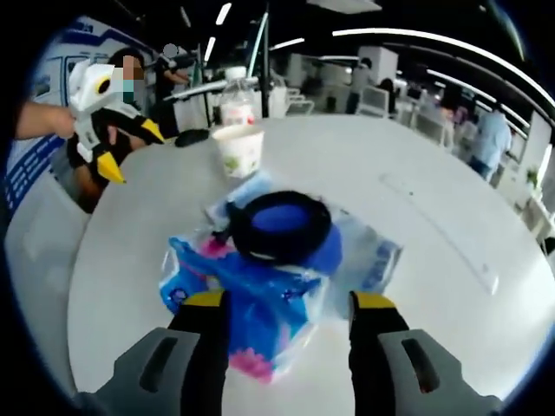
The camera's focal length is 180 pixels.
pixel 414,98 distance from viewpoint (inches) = 84.6
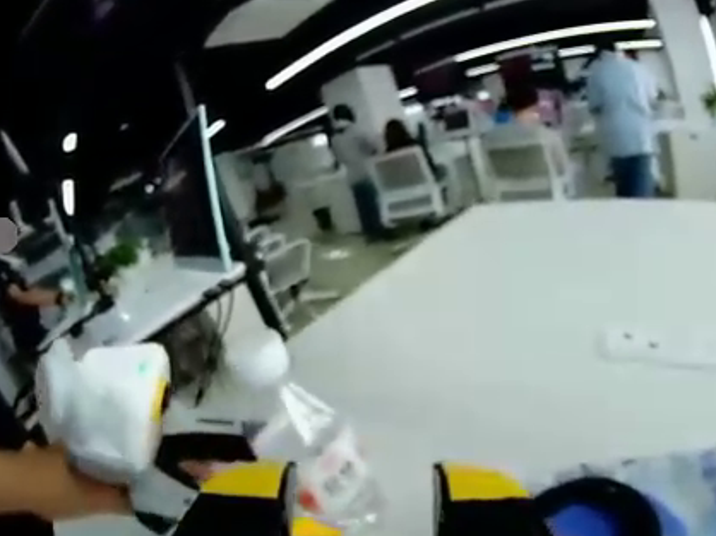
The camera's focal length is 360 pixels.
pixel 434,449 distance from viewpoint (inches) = 11.1
